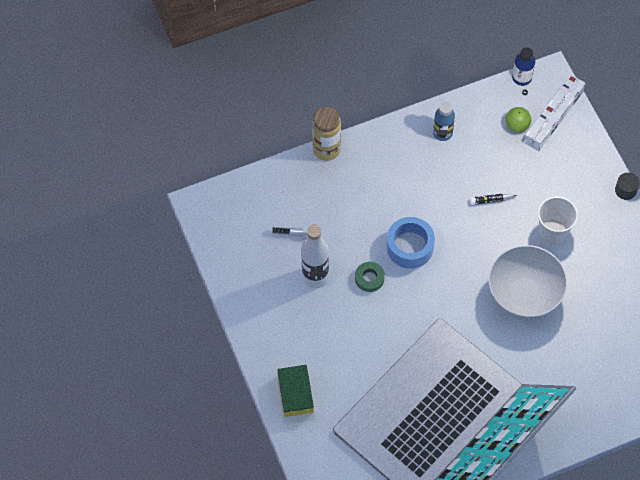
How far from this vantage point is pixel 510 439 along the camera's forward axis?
3376 millimetres

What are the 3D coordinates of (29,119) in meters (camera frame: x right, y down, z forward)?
(-0.867, -0.360, 4.912)

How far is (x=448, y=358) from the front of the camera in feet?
11.820

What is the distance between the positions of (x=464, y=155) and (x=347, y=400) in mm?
667

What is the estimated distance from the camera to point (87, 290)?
4663 mm

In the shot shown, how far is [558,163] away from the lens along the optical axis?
150.69 inches

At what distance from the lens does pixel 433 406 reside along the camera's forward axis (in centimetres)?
355.3

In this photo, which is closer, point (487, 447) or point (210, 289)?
point (487, 447)

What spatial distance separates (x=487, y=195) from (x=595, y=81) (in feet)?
4.308

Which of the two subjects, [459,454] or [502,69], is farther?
[502,69]

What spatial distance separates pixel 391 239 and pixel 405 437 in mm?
457

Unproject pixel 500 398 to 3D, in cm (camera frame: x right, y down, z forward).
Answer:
(39.0, 34.3, 356.1)

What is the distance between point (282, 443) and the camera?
11.591 feet

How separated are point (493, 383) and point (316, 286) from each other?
45.1 cm

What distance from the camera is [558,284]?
3.655 meters

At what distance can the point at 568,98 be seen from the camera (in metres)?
3.859

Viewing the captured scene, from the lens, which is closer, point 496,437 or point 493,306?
point 496,437
